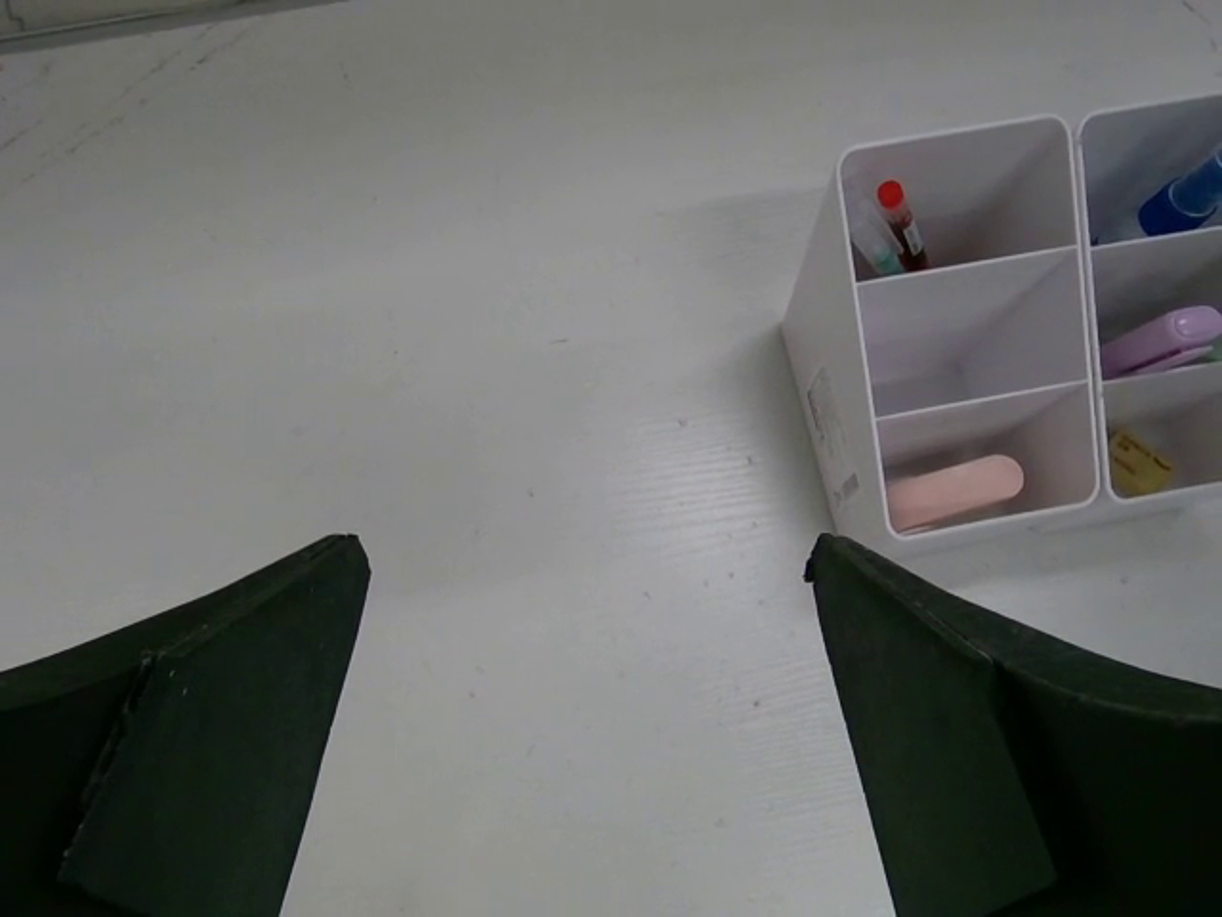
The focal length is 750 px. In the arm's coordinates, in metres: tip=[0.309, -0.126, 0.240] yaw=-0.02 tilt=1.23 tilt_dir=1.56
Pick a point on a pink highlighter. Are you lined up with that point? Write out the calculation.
Pink highlighter: pixel (1159, 341)
Spot straight below the gripper: (615, 656)
Offset right in the picture ~ 0.215 m
Offset up in the picture ~ 0.106 m
Picture right, in the arm's axes = (cos(yaw), sin(yaw)) = (cos(-0.02), sin(-0.02)) = (1.000, -0.020)
Picture up, in the arm's axes = (-sin(yaw), cos(yaw)) = (0.020, 1.000)
Move = offset right * picture right + offset up * picture up = 0.215 * (1.000, -0.020) + 0.106 * (0.020, 1.000) = (0.217, 0.102) m
Target = tip + move = (0.309, -0.126) + (0.217, 0.102) = (0.526, -0.024) m
Length of the move = sqrt(0.217**2 + 0.102**2) = 0.240 m
Lined up (within 0.02 m)? 0.240 >= 0.02, so no
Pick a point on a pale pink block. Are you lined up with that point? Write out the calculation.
Pale pink block: pixel (953, 493)
Spot straight below the gripper: (615, 656)
Offset right in the picture ~ 0.158 m
Offset up in the picture ~ 0.068 m
Picture right, in the arm's axes = (cos(yaw), sin(yaw)) = (cos(-0.02), sin(-0.02)) = (1.000, -0.020)
Picture up, in the arm's axes = (-sin(yaw), cos(yaw)) = (0.020, 1.000)
Move = offset right * picture right + offset up * picture up = 0.158 * (1.000, -0.020) + 0.068 * (0.020, 1.000) = (0.159, 0.065) m
Target = tip + move = (0.309, -0.126) + (0.159, 0.065) = (0.468, -0.061) m
Length of the move = sqrt(0.159**2 + 0.065**2) = 0.172 m
Lined up (within 0.02 m)? 0.172 >= 0.02, so no
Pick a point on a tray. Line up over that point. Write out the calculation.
Tray: pixel (825, 383)
Spot straight below the gripper: (615, 656)
Offset right in the picture ~ 0.101 m
Offset up in the picture ~ 0.119 m
Picture right, in the arm's axes = (cos(yaw), sin(yaw)) = (cos(-0.02), sin(-0.02)) = (1.000, -0.020)
Picture up, in the arm's axes = (-sin(yaw), cos(yaw)) = (0.020, 1.000)
Move = offset right * picture right + offset up * picture up = 0.101 * (1.000, -0.020) + 0.119 * (0.020, 1.000) = (0.103, 0.117) m
Target = tip + move = (0.309, -0.126) + (0.103, 0.117) = (0.412, -0.009) m
Length of the move = sqrt(0.103**2 + 0.117**2) = 0.156 m
Lined up to begin with (within 0.02 m)? 0.156 >= 0.02, so no
